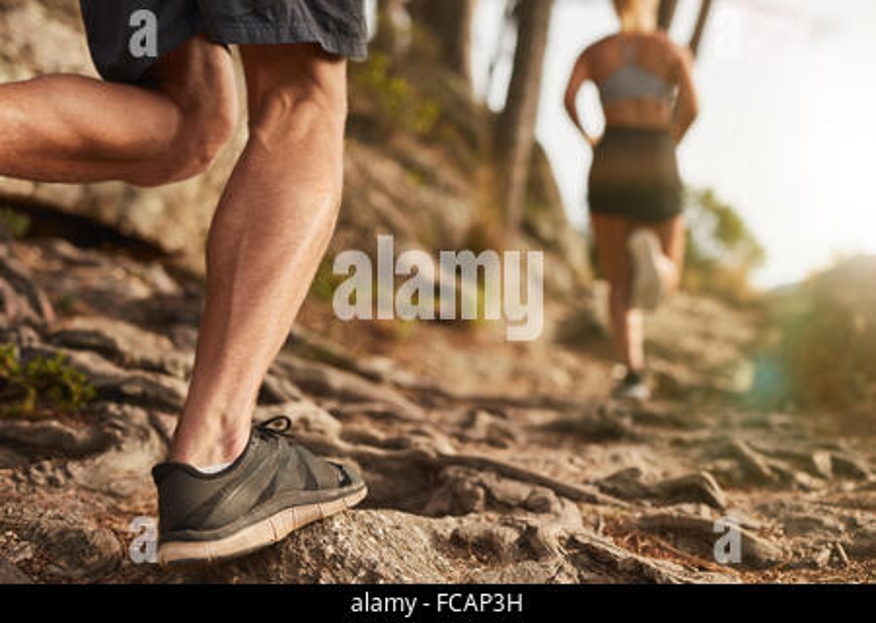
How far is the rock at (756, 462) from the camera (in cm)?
278.5
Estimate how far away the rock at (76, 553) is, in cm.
161.5
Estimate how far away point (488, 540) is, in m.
1.734
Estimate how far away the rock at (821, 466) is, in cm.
280.7
